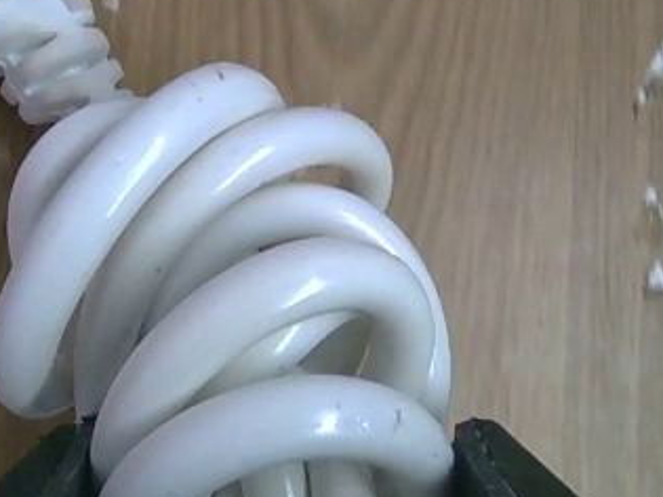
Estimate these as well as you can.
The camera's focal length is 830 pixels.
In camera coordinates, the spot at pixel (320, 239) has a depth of 8.4 cm.
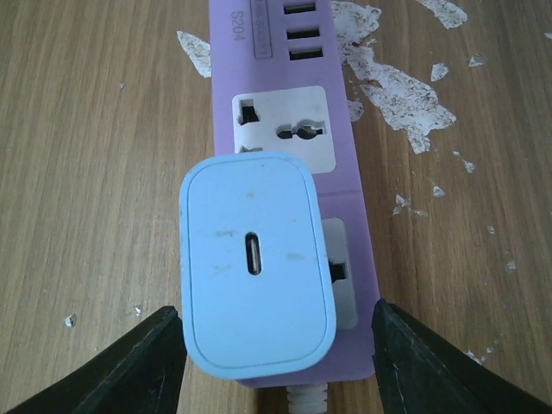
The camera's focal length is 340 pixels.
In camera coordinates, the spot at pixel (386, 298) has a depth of 12.9 cm.
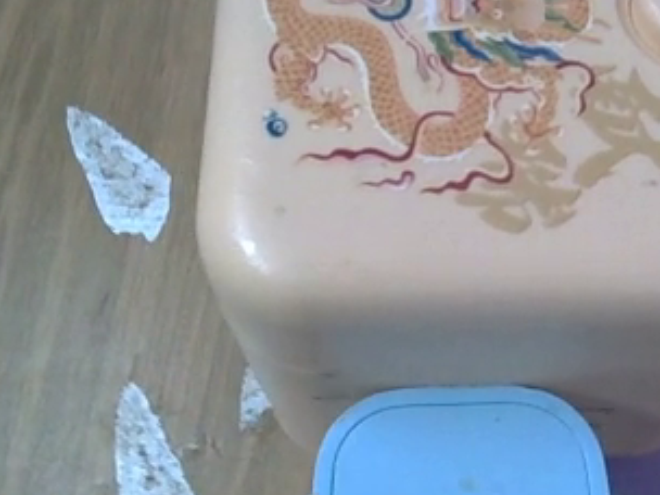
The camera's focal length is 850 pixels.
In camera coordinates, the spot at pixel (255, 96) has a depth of 7.3 cm.
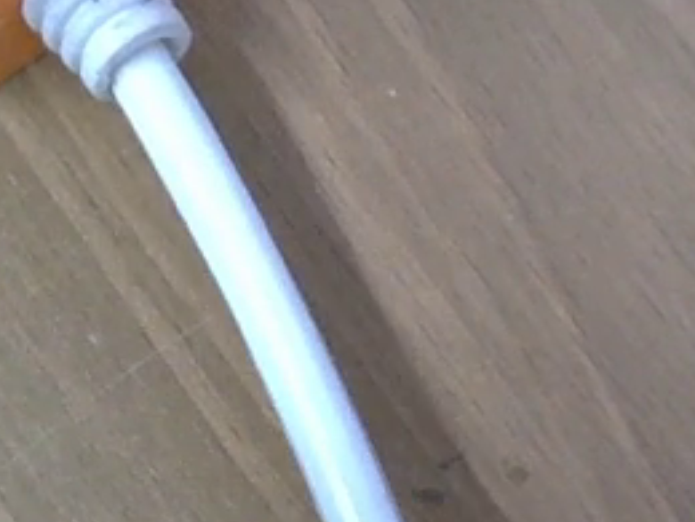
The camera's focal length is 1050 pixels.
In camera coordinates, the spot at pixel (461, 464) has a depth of 11.8 cm.
